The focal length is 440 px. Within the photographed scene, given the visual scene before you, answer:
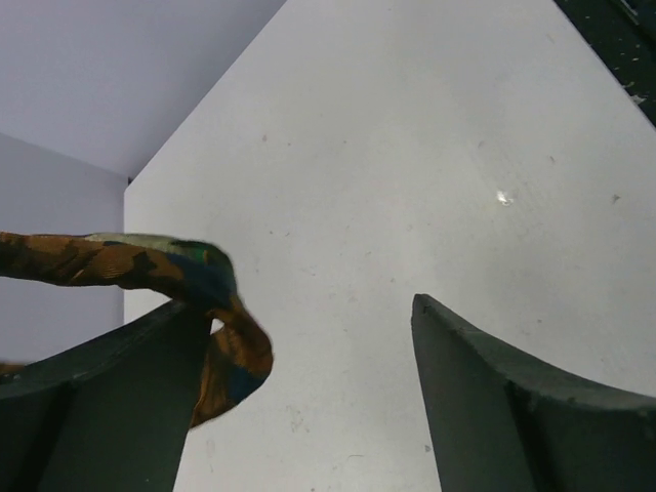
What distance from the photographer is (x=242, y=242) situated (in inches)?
21.23

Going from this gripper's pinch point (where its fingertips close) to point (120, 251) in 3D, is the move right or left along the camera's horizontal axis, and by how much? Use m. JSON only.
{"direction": "left", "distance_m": 0.048}

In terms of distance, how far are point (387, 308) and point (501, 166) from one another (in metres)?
0.14

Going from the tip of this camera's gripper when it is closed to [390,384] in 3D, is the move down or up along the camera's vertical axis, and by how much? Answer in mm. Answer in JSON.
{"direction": "down", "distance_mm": 93}

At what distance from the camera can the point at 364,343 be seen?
382mm

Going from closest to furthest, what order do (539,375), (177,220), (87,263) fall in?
(539,375), (87,263), (177,220)

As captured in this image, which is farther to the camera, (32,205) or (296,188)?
(32,205)

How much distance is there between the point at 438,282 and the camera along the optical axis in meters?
0.35

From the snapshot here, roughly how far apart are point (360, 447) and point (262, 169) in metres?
0.34

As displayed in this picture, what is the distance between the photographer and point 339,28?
0.51 metres

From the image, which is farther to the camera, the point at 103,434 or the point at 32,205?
the point at 32,205

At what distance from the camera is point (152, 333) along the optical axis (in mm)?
102

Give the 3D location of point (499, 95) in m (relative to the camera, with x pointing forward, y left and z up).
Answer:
(0.350, -0.135, 0.118)

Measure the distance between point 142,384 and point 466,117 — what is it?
339 millimetres

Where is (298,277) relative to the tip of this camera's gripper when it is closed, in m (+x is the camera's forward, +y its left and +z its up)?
(0.309, 0.024, -0.014)

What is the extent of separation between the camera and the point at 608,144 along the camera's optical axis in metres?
0.29

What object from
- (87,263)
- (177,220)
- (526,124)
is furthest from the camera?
(177,220)

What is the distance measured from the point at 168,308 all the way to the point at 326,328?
0.30 metres

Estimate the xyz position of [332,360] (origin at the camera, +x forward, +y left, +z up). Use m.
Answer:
(0.402, -0.004, -0.104)

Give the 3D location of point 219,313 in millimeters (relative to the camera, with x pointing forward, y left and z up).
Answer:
(133, 33, -20)

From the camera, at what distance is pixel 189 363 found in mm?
127

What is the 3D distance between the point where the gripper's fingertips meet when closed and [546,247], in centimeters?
21.6

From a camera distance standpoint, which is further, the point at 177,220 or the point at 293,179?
the point at 177,220

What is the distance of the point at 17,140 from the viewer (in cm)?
75.1

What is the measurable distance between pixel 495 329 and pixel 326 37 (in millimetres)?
387

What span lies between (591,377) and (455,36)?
298 mm

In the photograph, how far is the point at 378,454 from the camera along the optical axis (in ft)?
1.14
